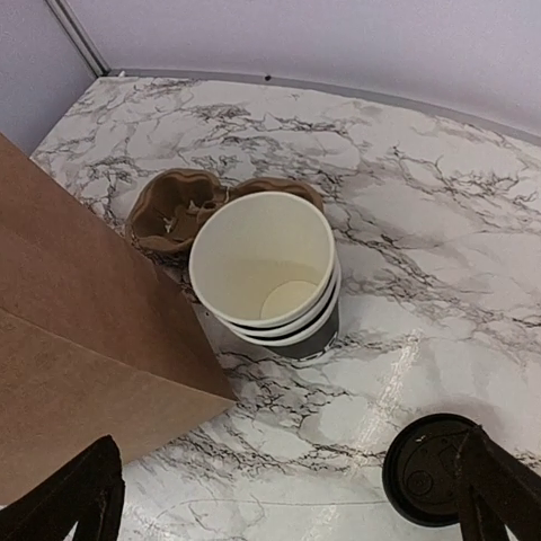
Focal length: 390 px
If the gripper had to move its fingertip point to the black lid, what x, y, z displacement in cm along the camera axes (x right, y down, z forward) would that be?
(9.5, 9.1, 14.9)
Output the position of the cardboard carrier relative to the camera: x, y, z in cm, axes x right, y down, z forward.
(-8.7, 3.0, 13.8)
